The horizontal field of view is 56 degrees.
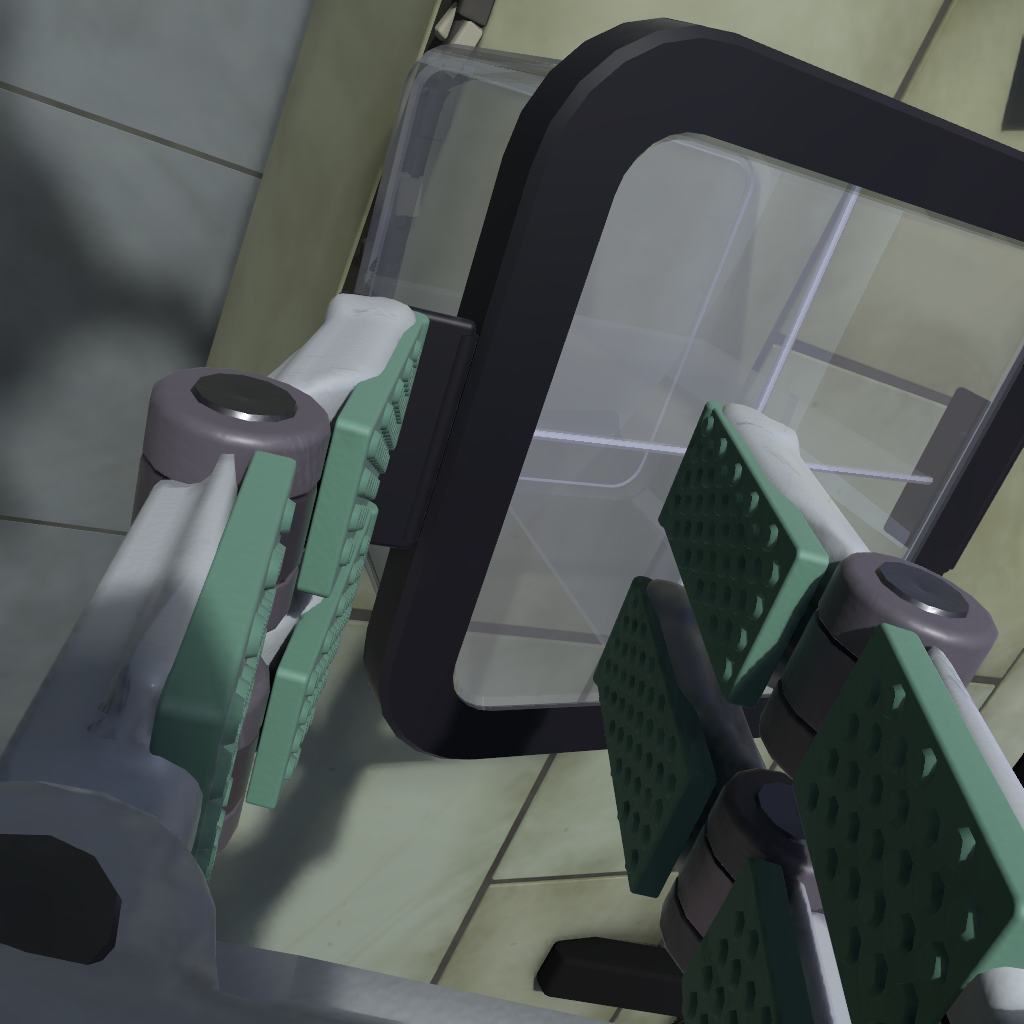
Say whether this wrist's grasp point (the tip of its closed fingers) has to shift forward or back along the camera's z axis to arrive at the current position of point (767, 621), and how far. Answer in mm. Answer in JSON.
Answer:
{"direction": "back", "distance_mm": 29}

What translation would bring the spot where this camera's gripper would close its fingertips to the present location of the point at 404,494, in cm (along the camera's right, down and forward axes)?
(-1.9, -1.0, 3.1)

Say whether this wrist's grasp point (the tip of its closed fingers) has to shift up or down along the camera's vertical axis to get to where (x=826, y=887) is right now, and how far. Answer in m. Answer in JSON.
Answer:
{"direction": "down", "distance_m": 0.024}

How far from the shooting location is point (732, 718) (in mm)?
121

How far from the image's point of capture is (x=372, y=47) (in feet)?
0.880

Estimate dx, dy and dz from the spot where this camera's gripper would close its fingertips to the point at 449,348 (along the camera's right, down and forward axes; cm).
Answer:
(-1.1, -3.3, 2.1)

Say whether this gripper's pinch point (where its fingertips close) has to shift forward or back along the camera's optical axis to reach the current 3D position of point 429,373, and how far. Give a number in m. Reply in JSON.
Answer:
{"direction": "forward", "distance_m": 0.022}

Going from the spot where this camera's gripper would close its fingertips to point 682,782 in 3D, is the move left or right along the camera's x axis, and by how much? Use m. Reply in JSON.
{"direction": "right", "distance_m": 0.019}

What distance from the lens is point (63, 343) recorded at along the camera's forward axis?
35.23 inches

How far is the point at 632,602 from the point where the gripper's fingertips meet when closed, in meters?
0.025

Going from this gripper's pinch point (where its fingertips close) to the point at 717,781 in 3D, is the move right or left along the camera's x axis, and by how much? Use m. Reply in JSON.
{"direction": "right", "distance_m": 0.024}

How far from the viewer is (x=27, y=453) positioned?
933mm

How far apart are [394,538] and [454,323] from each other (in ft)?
0.128

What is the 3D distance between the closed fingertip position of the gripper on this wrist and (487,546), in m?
0.043

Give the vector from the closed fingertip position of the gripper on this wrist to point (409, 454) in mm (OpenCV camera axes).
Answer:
(-18, -17, 28)

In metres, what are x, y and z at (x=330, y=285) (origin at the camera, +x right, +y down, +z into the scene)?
(-0.051, -0.063, 0.267)

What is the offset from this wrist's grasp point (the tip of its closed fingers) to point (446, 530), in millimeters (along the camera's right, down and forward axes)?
(-12, -4, 37)

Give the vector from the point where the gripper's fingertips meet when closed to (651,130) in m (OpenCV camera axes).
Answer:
(0.020, -0.065, 0.014)
